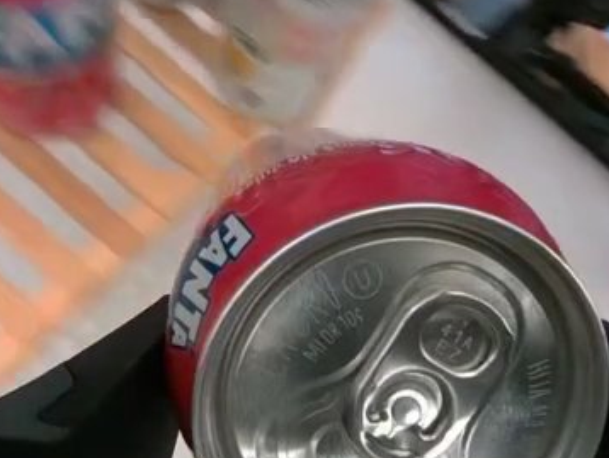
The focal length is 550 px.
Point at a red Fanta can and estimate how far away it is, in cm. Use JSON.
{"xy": [381, 327], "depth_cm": 7.4}
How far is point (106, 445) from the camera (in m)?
0.063
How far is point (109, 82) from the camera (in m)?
0.249
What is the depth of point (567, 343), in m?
0.075
